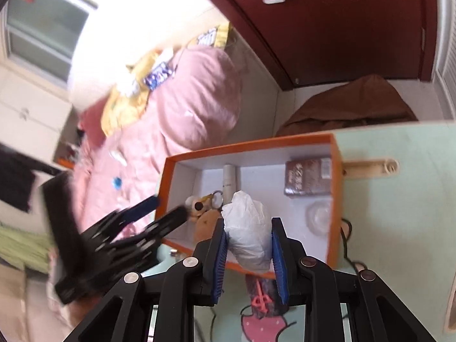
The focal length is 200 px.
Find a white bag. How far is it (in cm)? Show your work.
Location: (247, 218)
Edge pixels: (229, 236), (271, 227)
Size in the image = √((271 - 229)² + (236 - 227)²) = 43 px
True size ≈ 2.4 cm
Depth = focal length × true size / size in the image = 200 × 2.4 / 43 = 11.2 cm
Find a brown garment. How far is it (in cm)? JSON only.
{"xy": [368, 100], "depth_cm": 51.1}
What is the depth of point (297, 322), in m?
0.181
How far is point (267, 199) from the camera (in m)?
0.251
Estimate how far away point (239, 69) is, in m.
0.701
